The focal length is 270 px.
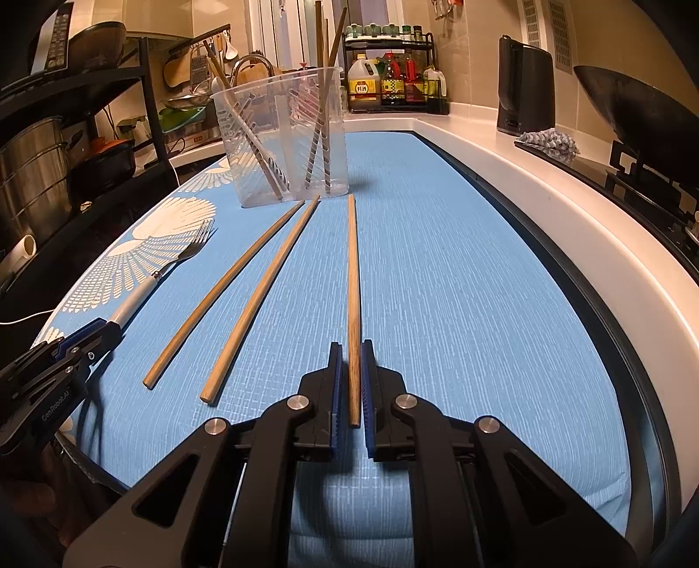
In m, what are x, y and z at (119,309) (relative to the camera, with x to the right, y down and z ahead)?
(-0.187, 0.020, 0.158)

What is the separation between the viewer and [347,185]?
30.2cm

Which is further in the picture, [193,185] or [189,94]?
[189,94]

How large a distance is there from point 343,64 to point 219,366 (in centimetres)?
144.3

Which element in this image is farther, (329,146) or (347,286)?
(329,146)

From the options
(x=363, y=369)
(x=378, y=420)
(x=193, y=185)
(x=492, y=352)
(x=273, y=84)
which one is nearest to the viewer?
(x=378, y=420)

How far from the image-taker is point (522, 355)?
0.117 m

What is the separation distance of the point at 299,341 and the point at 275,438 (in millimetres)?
77

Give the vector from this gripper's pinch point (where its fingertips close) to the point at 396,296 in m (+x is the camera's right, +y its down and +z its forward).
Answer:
(0.028, -0.030, 0.032)

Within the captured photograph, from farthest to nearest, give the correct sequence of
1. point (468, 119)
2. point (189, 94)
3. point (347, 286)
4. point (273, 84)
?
point (189, 94) > point (468, 119) > point (273, 84) > point (347, 286)

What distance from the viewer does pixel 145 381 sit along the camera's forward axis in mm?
113

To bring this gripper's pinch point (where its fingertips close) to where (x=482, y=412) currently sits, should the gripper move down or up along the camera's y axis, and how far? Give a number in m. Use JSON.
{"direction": "down", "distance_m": 0.019}

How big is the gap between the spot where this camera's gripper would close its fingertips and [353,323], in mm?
22

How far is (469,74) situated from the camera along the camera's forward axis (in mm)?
612

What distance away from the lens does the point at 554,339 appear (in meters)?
0.120

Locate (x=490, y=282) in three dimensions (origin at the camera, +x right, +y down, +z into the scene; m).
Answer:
(0.095, -0.002, 0.163)

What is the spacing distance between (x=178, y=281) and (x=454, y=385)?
0.718ft

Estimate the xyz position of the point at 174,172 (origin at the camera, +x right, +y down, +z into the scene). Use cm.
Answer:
(-59.2, -38.4, 70.7)

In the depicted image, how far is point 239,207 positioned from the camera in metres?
0.312

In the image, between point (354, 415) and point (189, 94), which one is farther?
point (189, 94)

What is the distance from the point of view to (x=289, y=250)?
21.2 centimetres

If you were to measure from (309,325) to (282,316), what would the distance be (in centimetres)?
1.9

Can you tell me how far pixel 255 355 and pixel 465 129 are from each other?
1.874ft

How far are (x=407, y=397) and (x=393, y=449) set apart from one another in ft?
0.064

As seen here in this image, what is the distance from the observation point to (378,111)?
2.992ft

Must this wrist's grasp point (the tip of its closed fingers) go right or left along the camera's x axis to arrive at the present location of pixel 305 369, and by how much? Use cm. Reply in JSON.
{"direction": "left", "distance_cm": 2.2}

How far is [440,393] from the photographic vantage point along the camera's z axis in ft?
0.358
